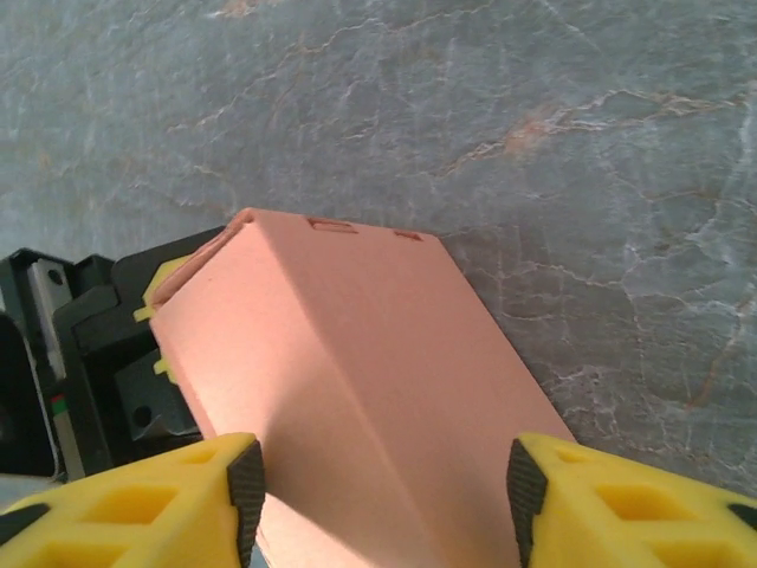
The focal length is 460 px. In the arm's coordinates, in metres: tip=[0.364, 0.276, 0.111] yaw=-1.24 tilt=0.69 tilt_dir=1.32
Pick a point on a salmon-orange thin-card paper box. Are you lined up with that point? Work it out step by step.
Salmon-orange thin-card paper box: pixel (337, 340)
Going straight down, the gripper lands at: (385, 454)
Error right in the picture ~ -0.011 m
Error up in the picture ~ 0.023 m
Picture right, in the arm's axes = (cos(yaw), sin(yaw)) = (cos(-1.24), sin(-1.24)) = (0.325, -0.946)
Picture up, in the arm's axes = (-sin(yaw), cos(yaw)) = (0.946, 0.325)
Move = error right * picture right + error up * picture up = -0.011 * (0.325, -0.946) + 0.023 * (0.946, 0.325) = (0.018, 0.018) m
New position = tip + move = (0.364, 0.276) + (0.018, 0.018) = (0.382, 0.294) m
Distance to move = sqrt(0.018**2 + 0.018**2) = 0.025 m
Lined up (within 0.02 m)? 0.025 >= 0.02, so no
